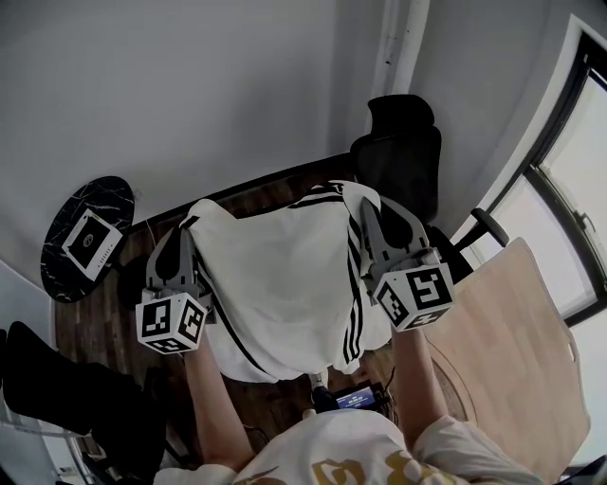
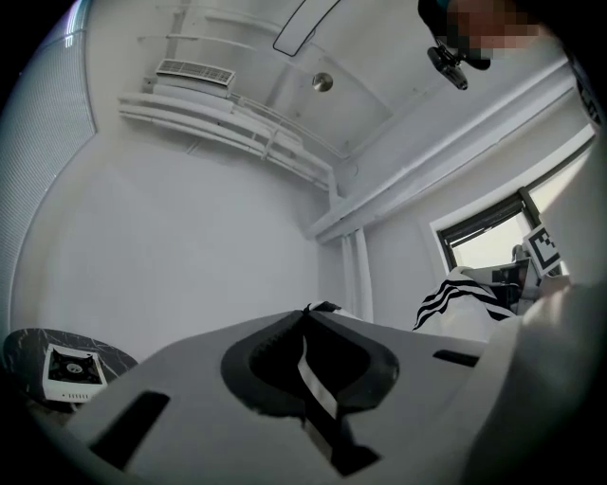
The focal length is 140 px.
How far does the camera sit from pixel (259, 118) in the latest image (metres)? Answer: 1.31
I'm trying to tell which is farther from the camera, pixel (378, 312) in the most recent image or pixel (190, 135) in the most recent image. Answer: pixel (190, 135) in the most recent image
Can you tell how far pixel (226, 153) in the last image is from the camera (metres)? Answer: 1.58
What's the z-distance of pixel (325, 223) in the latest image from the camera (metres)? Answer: 1.48
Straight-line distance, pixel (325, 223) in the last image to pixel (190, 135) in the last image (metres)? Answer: 2.16
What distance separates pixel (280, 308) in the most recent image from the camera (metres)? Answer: 1.26
